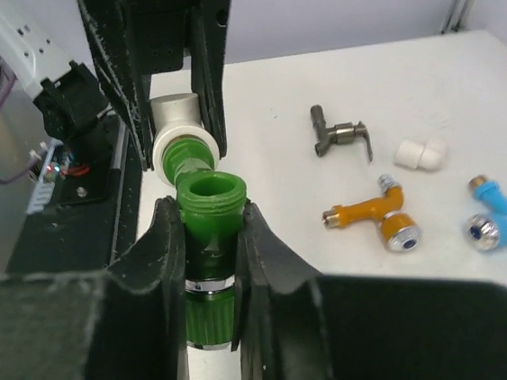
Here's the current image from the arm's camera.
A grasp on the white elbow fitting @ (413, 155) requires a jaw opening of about 3.4 centimeters.
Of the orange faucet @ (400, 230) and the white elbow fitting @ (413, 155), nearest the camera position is the orange faucet.
